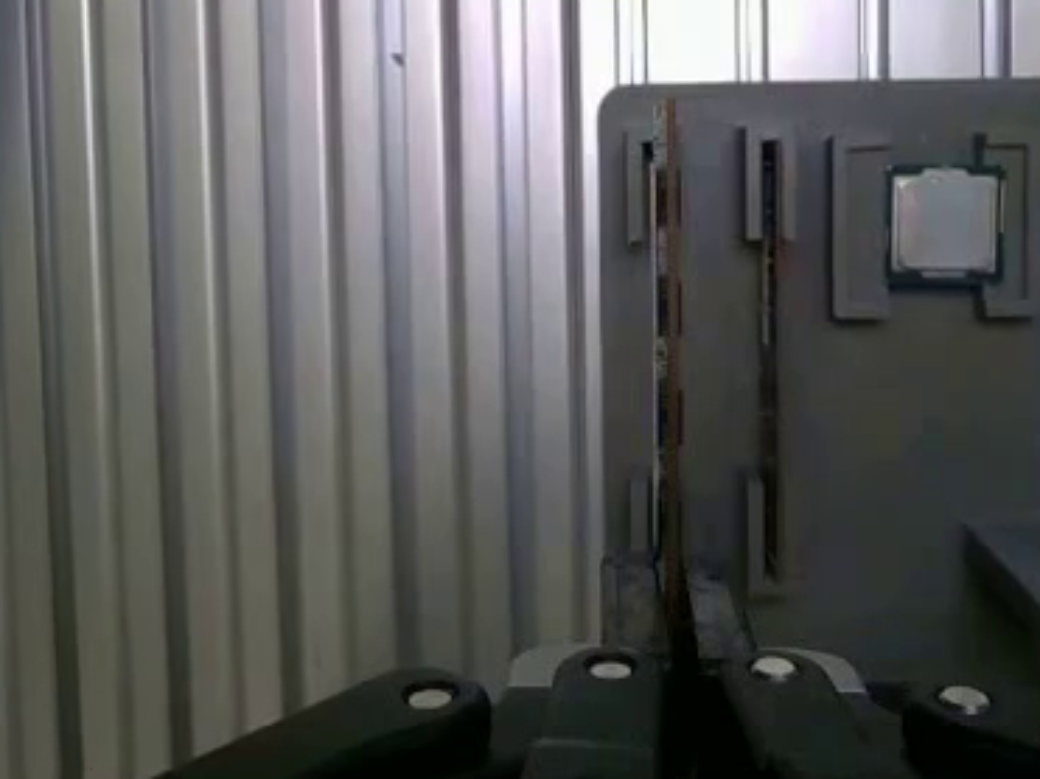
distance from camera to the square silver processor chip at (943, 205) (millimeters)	340
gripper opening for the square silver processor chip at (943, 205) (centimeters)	3.4
